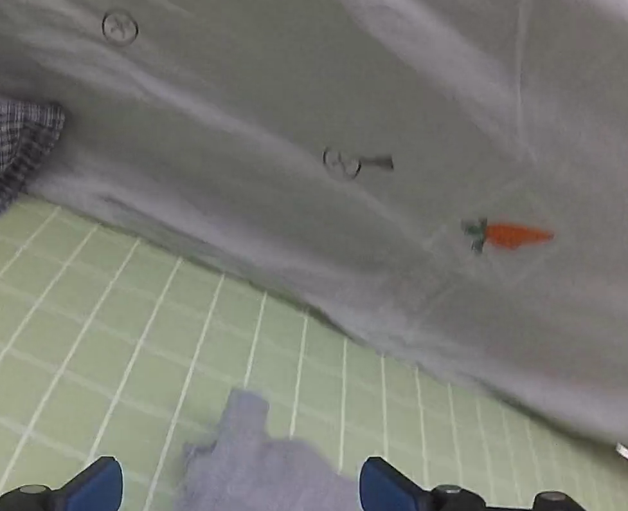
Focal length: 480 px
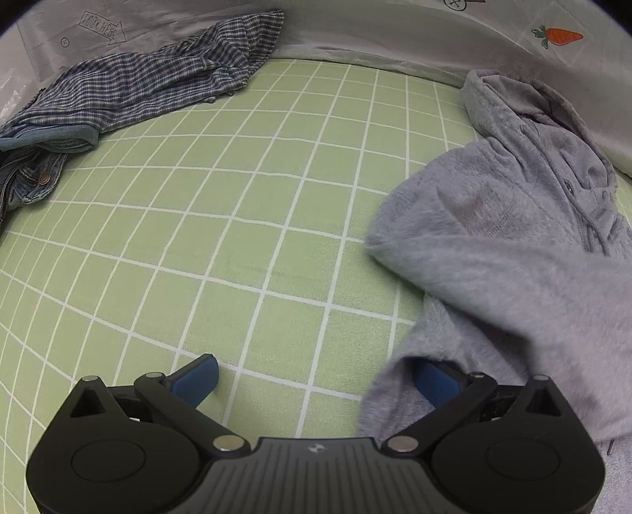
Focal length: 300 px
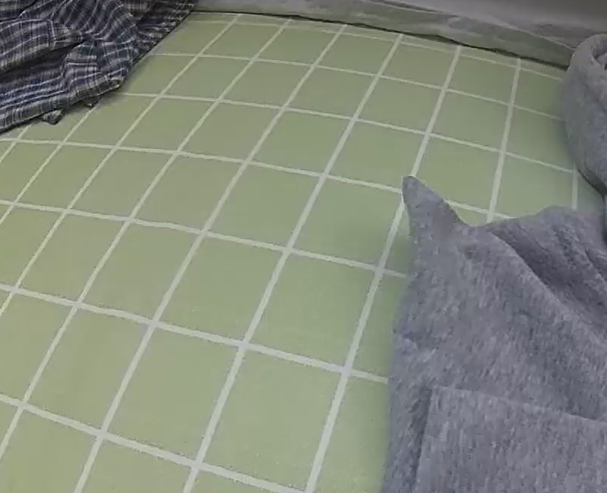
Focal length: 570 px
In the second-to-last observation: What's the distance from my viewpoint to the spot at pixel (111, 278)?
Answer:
17.3 centimetres
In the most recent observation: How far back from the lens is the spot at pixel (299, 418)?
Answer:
18.4 centimetres
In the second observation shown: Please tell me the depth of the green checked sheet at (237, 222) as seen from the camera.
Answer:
19.2 centimetres
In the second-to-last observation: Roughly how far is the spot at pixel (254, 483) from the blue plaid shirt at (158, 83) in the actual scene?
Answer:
40.2 centimetres
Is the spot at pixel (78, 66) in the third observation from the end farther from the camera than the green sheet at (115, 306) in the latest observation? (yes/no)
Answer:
yes
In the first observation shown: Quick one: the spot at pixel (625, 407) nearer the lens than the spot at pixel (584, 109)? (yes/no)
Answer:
no
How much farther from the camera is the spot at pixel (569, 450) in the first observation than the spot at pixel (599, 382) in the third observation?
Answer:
30.5 centimetres
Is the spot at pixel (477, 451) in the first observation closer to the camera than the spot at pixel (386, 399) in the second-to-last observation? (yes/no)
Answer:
no
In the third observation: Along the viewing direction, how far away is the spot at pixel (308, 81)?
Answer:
31.8 centimetres
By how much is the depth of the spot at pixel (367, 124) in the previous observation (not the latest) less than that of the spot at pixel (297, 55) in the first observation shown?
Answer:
5.2 centimetres
